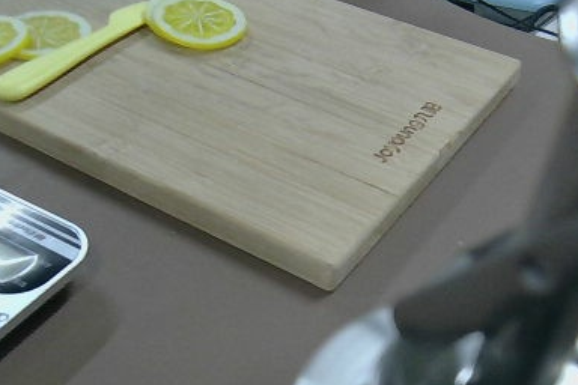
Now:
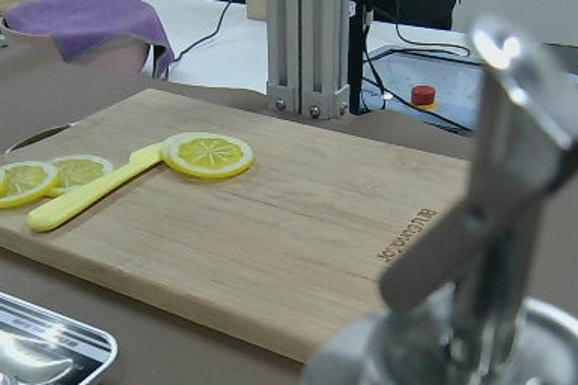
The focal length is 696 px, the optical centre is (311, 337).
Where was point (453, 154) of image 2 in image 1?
[466, 37]
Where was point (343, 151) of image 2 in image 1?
[347, 26]
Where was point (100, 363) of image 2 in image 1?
[68, 260]
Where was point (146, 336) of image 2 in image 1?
[121, 228]
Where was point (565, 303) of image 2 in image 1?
hidden
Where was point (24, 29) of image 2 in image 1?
out of view
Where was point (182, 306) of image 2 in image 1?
[161, 198]
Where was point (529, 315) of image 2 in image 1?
moved
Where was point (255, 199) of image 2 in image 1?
[245, 77]
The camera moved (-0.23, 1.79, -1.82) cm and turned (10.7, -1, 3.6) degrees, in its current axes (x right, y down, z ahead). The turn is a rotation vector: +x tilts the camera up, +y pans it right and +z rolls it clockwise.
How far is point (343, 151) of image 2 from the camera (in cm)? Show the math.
Same point in image 1: (347, 26)
Lens distortion: small
Without the rotation = (347, 26) rotated by (-10.7, 1, -3.6) degrees = (342, 169)
Parallax in y = 169 − 151 = 18 px
Pixels from centre = 169 − 337 = -168 px
Depth = (focal length × move down − pixels from centre × move ahead) ÷ parallax = (696 × 1.79 − (-168) × (-1.82)) ÷ 18 = (1245.84 − 305.76) ÷ 18 = 940.08 ÷ 18 = 52.2 cm
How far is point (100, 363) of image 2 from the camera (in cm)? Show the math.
Same point in image 1: (68, 260)
Lens distortion: small
Without the rotation = (68, 260) rotated by (-10.7, 1, -3.6) degrees = (82, 405)
Parallax in y = 405 − 363 = 42 px
Pixels from centre = 405 − 337 = 68 px
Depth = (focal length × move down − pixels from centre × move ahead) ÷ parallax = (696 × 1.79 − 68 × (-1.82)) ÷ 42 = (1245.84 − (-123.76)) ÷ 42 = 1369.6 ÷ 42 = 32.6 cm
